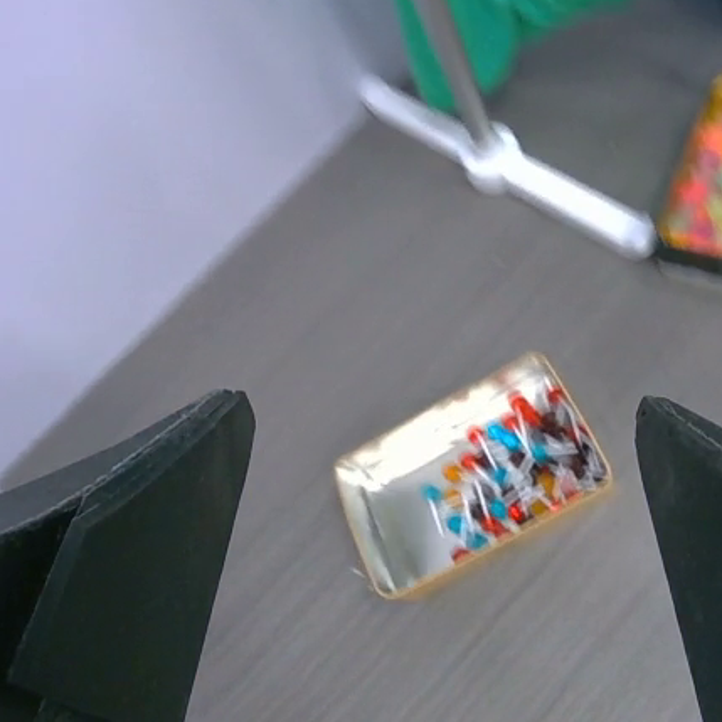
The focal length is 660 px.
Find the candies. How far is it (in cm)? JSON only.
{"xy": [519, 458], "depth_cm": 52.9}
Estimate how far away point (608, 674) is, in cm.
45.2
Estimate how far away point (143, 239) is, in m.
0.652
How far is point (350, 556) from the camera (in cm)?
54.2
